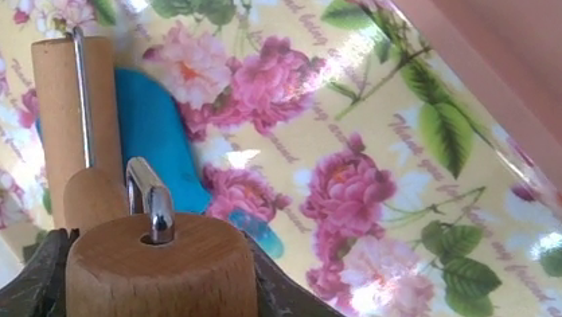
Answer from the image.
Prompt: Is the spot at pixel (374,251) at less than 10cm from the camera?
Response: no

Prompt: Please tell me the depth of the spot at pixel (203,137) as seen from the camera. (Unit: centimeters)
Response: 23.1cm

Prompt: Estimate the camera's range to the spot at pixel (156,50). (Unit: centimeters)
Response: 22.7cm

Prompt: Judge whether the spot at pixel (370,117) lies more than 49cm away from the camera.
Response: no

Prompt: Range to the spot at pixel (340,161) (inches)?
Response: 8.4in

